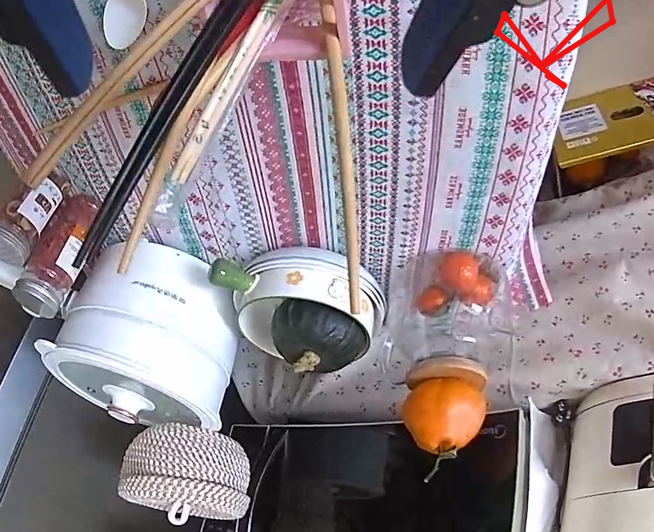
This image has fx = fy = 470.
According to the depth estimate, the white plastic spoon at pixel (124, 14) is twelve inches from the camera.
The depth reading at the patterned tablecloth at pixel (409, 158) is fifteen inches.
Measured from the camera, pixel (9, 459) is twenty-one inches away.
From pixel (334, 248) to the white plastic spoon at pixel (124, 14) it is thirteen inches.
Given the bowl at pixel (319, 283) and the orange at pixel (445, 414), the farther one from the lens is the bowl.
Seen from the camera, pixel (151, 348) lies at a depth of eighteen inches.
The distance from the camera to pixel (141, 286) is twenty inches.
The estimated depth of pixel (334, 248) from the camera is twenty inches.
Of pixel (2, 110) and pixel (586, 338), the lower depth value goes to pixel (2, 110).
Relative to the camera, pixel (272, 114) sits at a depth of fifteen inches.
